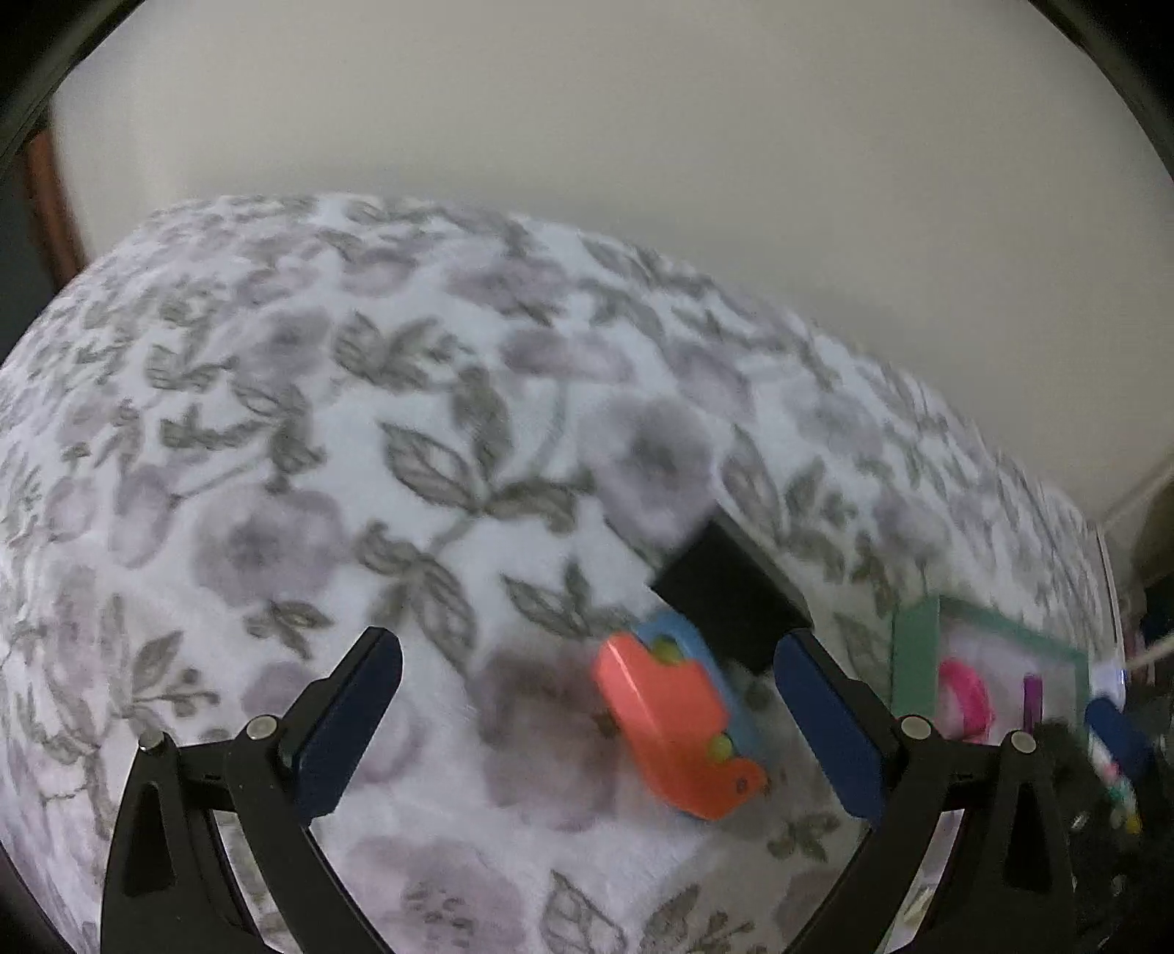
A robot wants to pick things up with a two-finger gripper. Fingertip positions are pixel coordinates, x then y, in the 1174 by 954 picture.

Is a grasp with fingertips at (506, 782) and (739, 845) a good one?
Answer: No

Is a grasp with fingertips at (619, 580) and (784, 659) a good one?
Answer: Yes

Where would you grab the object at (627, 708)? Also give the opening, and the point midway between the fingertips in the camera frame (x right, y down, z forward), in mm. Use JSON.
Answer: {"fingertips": [[566, 636], [780, 688]], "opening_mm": 80, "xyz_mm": [32, 54, 142]}

